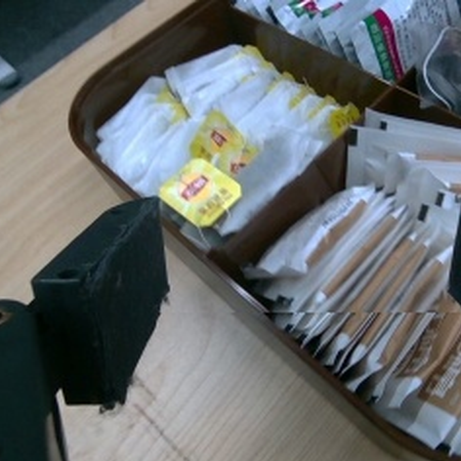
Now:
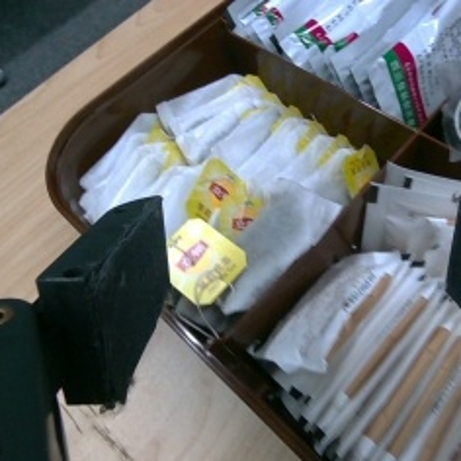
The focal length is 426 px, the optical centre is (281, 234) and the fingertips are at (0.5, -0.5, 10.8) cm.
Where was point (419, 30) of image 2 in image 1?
[397, 0]
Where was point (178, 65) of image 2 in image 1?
[185, 37]
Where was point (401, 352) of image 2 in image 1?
[372, 260]
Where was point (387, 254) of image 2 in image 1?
[364, 188]
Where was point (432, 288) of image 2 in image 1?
[401, 209]
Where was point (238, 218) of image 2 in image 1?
[235, 163]
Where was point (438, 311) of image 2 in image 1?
[405, 226]
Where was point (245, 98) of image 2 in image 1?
[244, 66]
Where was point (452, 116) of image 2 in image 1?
[421, 69]
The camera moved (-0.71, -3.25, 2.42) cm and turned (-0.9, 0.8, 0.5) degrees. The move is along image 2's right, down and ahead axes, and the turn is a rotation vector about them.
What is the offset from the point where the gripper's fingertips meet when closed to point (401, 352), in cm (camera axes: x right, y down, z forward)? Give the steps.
Match in image 1: (372, 260)
Lens distortion: small
Without the rotation = (372, 260) rotated by (0.9, -0.8, -0.5) degrees = (366, 252)
Disparity in y = 252 − 352 = -100 px
Pixels from centre = 252 − 234 = 18 px
Depth = (focal length × move down − pixels from centre × move ahead) ÷ disparity = (426 × (-3.25) − 18 × 2.42) ÷ (-100) = (-1384.5 − 43.56) ÷ (-100) = -1428.06 ÷ (-100) = 14.3 cm
Right of the camera = (x − centre x) × depth ÷ focal length = (401 − 281) × 14.3 ÷ 426 = 4.0 cm
Down from the camera = (y − centre y) × depth ÷ focal length = (352 − 234) × 14.3 ÷ 426 = 4.0 cm
Offset = (right, down, depth) − fingertips = (4.0, 4.0, 14.3) − (0.5, -0.5, 10.8) = (3.5, 4.5, 3.5) cm
Between the fingers? no
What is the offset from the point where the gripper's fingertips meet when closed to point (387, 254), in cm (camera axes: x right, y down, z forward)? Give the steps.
Match in image 1: (364, 188)
Lens distortion: small
Without the rotation = (364, 188) rotated by (0.9, -0.8, -0.5) degrees = (358, 181)
Disparity in y = 181 − 254 = -73 px
Pixels from centre = 181 − 234 = -53 px
Depth = (focal length × move down − pixels from centre × move ahead) ÷ disparity = (426 × (-3.25) − (-53) × 2.42) ÷ (-73) = (-1384.5 − (-128.26)) ÷ (-73) = -1256.24 ÷ (-73) = 17.2 cm
Right of the camera = (x − centre x) × depth ÷ focal length = (387 − 281) × 17.2 ÷ 426 = 4.3 cm
Down from the camera = (y − centre y) × depth ÷ focal length = (254 − 234) × 17.2 ÷ 426 = 0.8 cm
Offset = (right, down, depth) − fingertips = (4.3, 0.8, 17.2) − (0.5, -0.5, 10.8) = (3.8, 1.3, 6.4) cm
Between the fingers? no
